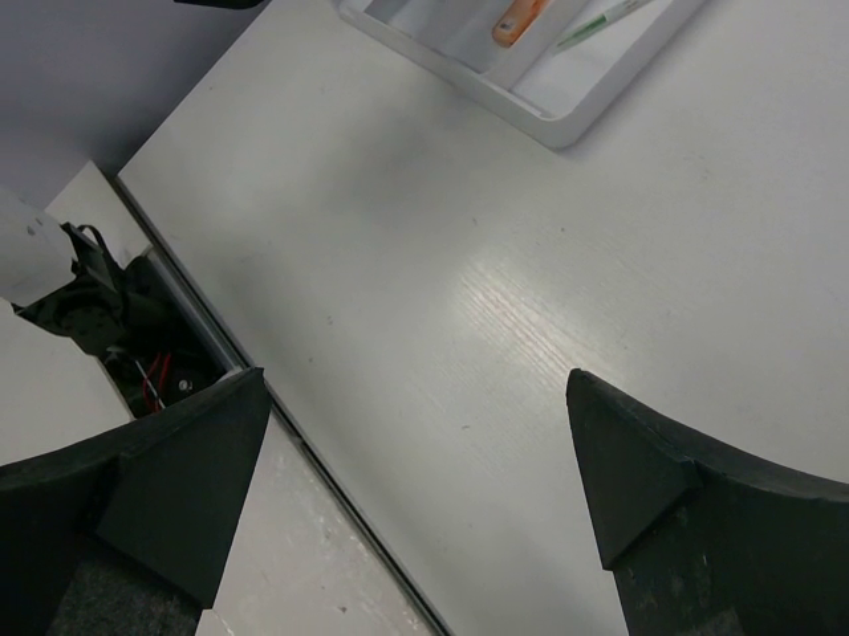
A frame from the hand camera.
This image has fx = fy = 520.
Q1. How far away is the white divided tray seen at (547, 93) from the hand's fingertips? (Unit: mm)
A1. 397 millimeters away.

